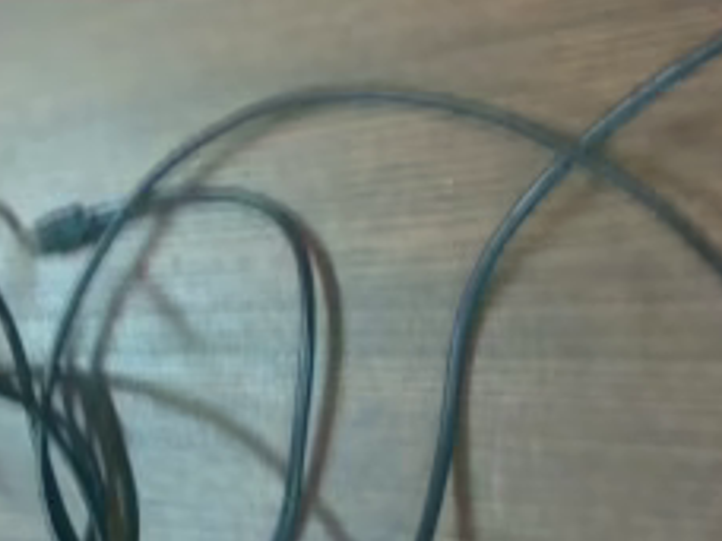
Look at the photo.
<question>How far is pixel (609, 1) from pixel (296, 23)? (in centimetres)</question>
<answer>I get 7.6 cm.</answer>
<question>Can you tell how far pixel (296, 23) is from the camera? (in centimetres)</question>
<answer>Estimated at 26.5 cm.</answer>
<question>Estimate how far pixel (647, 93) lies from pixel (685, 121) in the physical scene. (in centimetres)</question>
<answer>1.0 cm or so.</answer>
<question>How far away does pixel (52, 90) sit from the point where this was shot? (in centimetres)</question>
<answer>Roughly 29.7 cm from the viewpoint.</answer>
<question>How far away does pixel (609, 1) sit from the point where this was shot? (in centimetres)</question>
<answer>Around 23.4 cm.</answer>
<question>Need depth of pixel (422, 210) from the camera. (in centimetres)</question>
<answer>Roughly 24.4 cm from the viewpoint.</answer>
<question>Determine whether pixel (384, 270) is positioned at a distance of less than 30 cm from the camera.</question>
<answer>yes</answer>
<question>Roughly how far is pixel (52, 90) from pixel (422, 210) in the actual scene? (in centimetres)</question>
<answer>Approximately 12.5 cm.</answer>
